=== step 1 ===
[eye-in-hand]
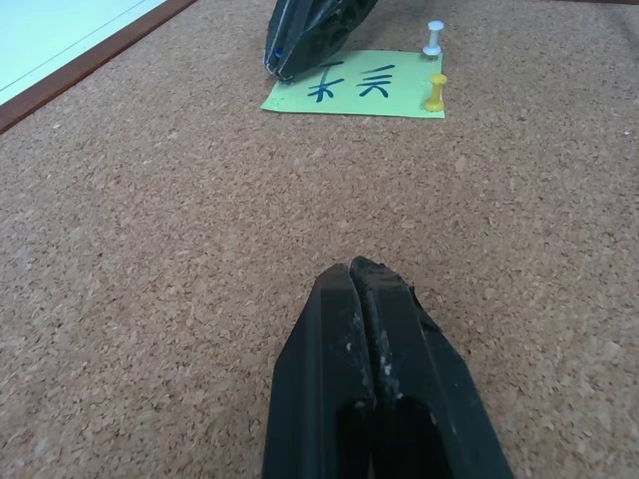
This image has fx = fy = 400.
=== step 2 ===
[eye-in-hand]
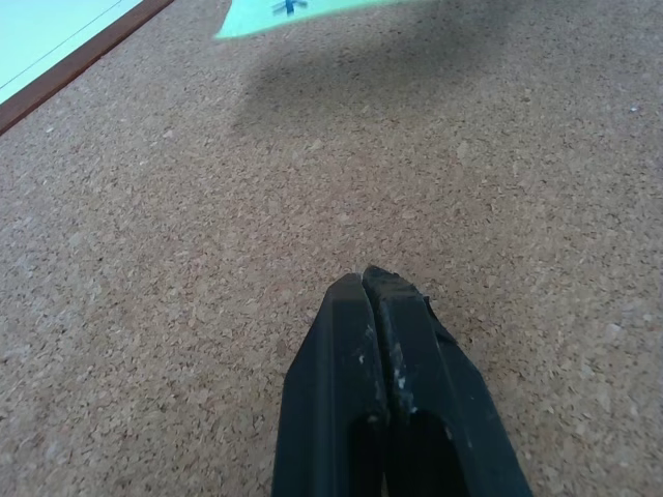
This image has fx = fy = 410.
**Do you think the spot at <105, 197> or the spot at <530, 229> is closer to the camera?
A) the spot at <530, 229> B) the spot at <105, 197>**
A)

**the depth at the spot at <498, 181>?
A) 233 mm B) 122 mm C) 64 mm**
B)

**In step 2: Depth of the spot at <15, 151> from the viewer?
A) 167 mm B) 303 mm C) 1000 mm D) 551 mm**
A)

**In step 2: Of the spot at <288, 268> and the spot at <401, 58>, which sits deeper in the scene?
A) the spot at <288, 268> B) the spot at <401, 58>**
B)

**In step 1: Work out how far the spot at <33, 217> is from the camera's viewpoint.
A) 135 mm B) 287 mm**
A)

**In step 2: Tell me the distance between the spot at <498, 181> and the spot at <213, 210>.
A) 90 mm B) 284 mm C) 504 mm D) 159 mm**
A)

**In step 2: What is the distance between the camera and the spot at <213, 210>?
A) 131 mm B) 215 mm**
A)

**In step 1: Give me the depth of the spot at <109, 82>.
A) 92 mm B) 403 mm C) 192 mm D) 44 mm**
C)

